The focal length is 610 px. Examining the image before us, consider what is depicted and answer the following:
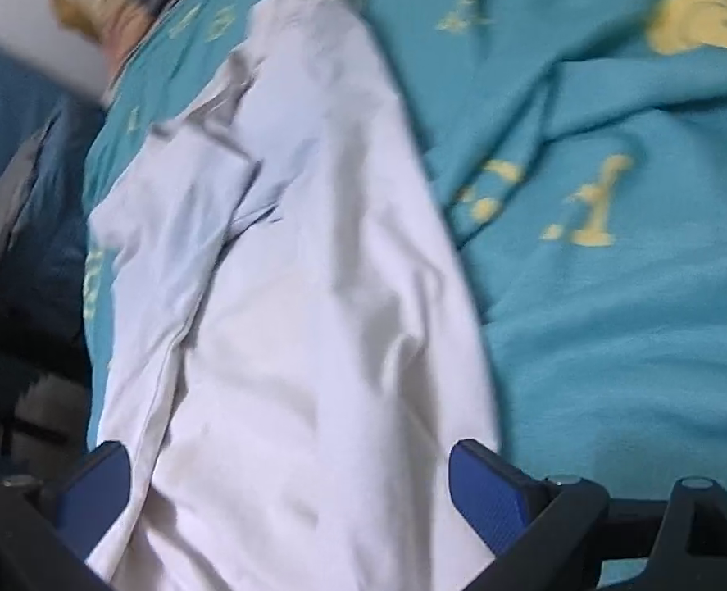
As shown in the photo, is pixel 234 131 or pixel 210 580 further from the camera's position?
pixel 234 131

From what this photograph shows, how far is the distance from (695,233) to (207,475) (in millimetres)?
287

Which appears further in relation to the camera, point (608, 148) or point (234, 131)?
point (234, 131)

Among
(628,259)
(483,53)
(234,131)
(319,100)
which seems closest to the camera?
(628,259)

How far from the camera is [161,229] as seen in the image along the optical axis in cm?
49.7

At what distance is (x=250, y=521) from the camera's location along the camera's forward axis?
0.30m

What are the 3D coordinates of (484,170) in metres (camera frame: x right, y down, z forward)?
(0.060, -0.061, 0.290)

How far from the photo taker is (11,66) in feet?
3.89

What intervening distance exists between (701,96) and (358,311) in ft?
0.62

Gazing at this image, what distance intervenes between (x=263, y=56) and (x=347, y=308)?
0.33m

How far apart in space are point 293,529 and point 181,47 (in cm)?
65.5

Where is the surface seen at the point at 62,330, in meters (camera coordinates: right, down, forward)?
(-0.646, 0.075, 1.201)

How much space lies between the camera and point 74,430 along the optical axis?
1.49 meters

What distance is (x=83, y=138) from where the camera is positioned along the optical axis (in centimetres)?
112.3

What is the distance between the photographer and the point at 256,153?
43.0cm

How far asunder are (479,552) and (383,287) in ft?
0.41

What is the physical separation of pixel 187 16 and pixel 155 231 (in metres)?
0.44

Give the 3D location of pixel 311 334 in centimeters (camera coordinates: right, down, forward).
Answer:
(-2.3, 1.8, 27.8)

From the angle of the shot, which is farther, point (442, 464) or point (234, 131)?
point (234, 131)

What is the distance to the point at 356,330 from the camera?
0.26 metres

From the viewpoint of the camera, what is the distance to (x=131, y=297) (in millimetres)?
472

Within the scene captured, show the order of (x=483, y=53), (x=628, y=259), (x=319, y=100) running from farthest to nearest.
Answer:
(x=319, y=100) → (x=483, y=53) → (x=628, y=259)

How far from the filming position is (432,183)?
30.0cm
